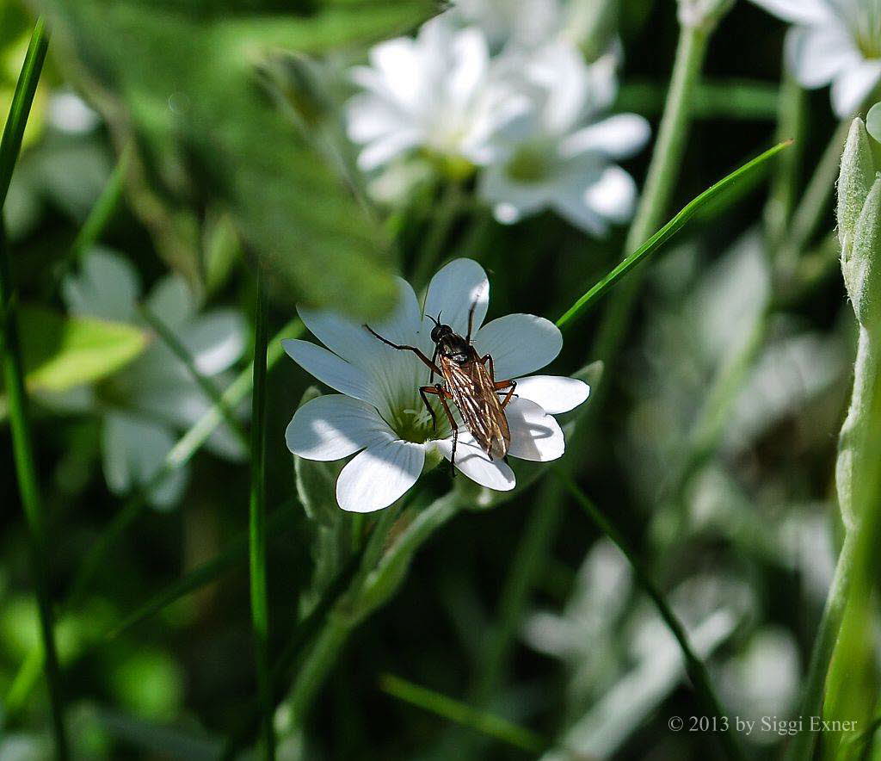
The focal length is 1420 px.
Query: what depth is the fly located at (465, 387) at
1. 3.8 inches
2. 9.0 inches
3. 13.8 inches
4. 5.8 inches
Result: 1. 3.8 inches
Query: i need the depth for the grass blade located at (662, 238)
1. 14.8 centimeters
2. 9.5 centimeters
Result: 2. 9.5 centimeters
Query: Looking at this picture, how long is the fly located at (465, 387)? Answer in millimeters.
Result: 11 millimeters.
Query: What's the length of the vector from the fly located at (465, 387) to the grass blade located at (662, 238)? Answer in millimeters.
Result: 17 millimeters.
